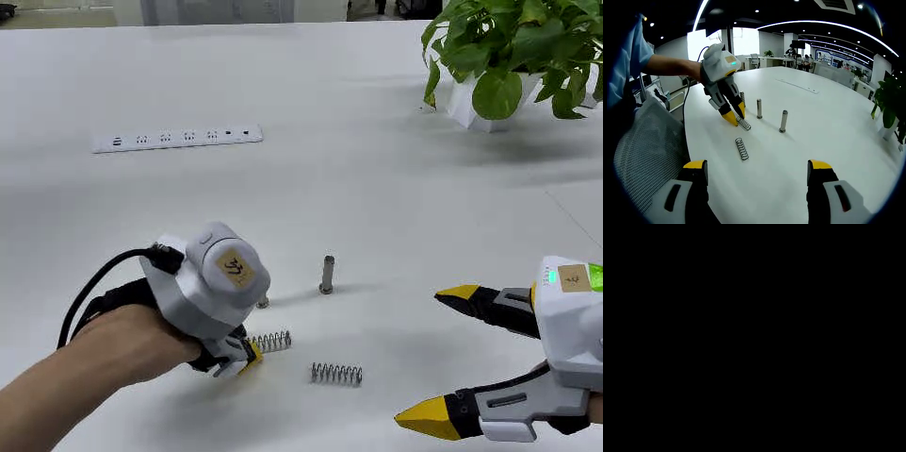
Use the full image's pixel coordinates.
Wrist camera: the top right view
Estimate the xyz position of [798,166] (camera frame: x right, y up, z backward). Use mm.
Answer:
(77, -97, -160)

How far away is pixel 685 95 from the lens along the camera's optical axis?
1.646 ft

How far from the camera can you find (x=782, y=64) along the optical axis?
146.83 inches

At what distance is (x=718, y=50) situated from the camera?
0.459ft

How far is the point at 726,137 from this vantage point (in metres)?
0.227

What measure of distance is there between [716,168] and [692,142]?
107 millimetres

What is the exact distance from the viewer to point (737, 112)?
0.891 feet

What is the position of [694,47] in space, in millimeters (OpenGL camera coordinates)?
(-2690, 2860, -2736)

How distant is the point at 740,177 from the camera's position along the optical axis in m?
0.148

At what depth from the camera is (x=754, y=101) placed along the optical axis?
0.372 meters

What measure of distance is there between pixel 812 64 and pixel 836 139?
4.868 meters

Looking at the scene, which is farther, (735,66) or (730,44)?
(730,44)

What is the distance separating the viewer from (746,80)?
0.613 meters

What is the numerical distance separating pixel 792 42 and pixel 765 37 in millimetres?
2469

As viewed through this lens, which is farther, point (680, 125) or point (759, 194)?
point (680, 125)

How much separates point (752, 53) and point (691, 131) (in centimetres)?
530.2

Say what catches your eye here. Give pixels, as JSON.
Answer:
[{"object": "mesh chair", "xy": [639, 154]}]
